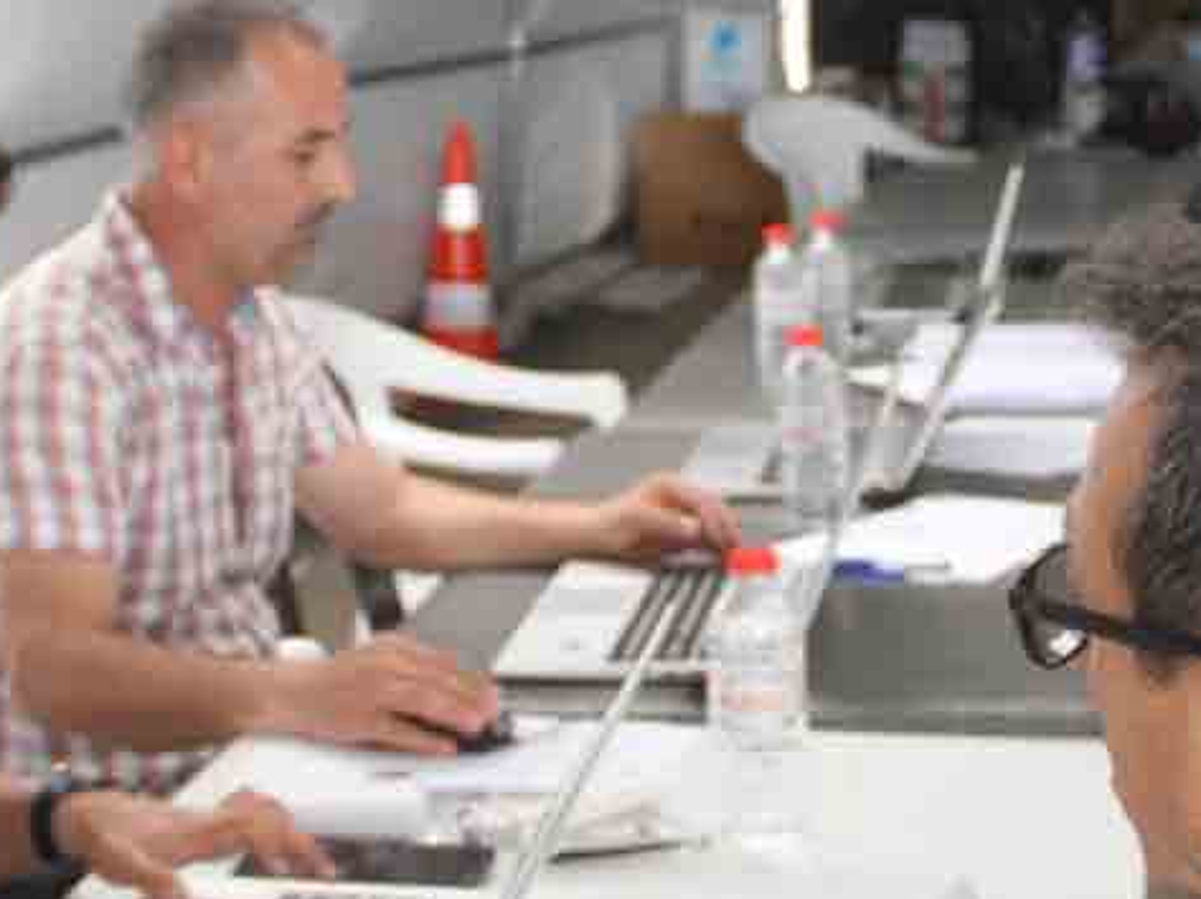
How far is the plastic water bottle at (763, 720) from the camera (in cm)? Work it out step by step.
Edges: (748, 545), (765, 857)
Actual span across the view: about 25.6 cm
Span in pixels = sqrt((765 - 748)^2 + (857 - 545)^2) = 312 px
Focal length: about 2840 px
Distance = focal length * actual span / span in pixels = 2840 * 25.6 / 312 = 233.0 cm
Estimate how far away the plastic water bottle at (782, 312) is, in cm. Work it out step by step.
Edges: (767, 227), (776, 413)
Actual span across the view: about 26.0 cm
Span in pixels = sqrt((776 - 767)^2 + (413 - 227)^2) = 186 px
Distance = focal length * actual span / span in pixels = 2840 * 26.0 / 186 = 397.0 cm
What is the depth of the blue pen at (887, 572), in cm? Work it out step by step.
Edges: (835, 566), (930, 579)
Actual span across the view: about 9.7 cm
Span in pixels = sqrt((930 - 835)^2 + (579 - 566)^2) = 96 px
Distance = focal length * actual span / span in pixels = 2840 * 9.7 / 96 = 287.0 cm
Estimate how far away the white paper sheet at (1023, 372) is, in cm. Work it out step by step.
Edges: (898, 367), (1119, 366)
Actual span across the view: about 29.4 cm
Span in pixels = sqrt((1119 - 898)^2 + (367 - 366)^2) = 221 px
Distance = focal length * actual span / span in pixels = 2840 * 29.4 / 221 = 377.8 cm
